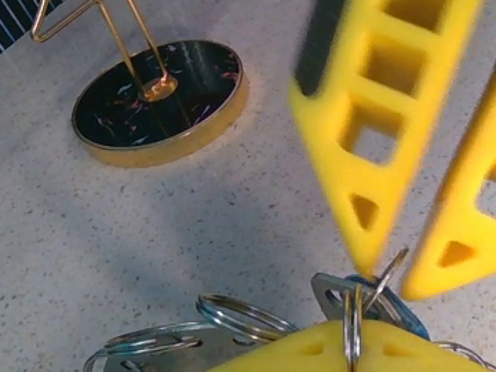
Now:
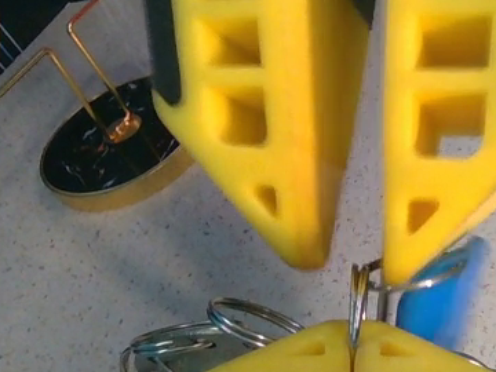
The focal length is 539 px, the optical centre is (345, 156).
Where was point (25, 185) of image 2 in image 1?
[54, 131]
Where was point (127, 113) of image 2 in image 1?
[164, 74]
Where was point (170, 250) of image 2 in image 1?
[193, 214]
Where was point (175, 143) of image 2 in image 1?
[210, 110]
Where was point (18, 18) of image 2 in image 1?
out of view
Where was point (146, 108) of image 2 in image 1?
[183, 71]
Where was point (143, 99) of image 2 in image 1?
[182, 63]
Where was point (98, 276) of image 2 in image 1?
[119, 230]
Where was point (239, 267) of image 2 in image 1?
[261, 241]
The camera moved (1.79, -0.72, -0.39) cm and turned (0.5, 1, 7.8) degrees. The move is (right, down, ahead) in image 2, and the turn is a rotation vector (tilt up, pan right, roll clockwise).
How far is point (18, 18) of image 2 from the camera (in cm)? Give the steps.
Same point in image 1: out of view, so can't triangulate
Estimated depth ≈ 68.7 cm
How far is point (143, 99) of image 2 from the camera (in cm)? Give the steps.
Same point in image 1: (182, 63)
Lens distortion: small
With the camera's turn undone = (182, 63) rotated by (-0.5, -1, -7.8) degrees = (161, 91)
Shift in x = 161 - 143 = 18 px
Pixels from centre = 161 - 345 = -184 px
Depth = (focal length × move right - pixels from centre × move ahead) / shift = (539 × 1.79 - (-184) × (-0.39)) / 18 = (964.81 - 71.76) / 18 = 893.05 / 18 = 49.6 cm
